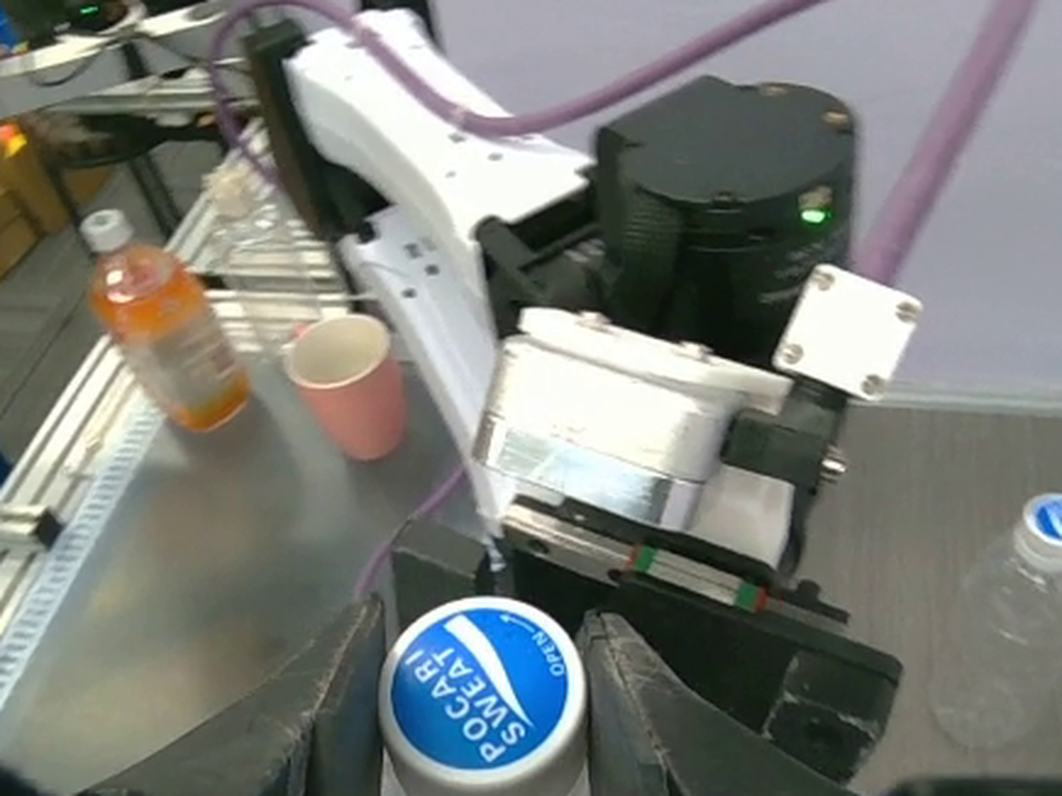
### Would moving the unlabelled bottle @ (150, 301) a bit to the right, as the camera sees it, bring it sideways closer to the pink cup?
yes

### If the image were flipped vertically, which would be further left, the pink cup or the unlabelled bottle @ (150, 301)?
the unlabelled bottle

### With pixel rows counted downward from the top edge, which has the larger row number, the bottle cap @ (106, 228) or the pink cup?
the pink cup

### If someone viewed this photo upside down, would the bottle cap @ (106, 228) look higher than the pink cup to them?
no

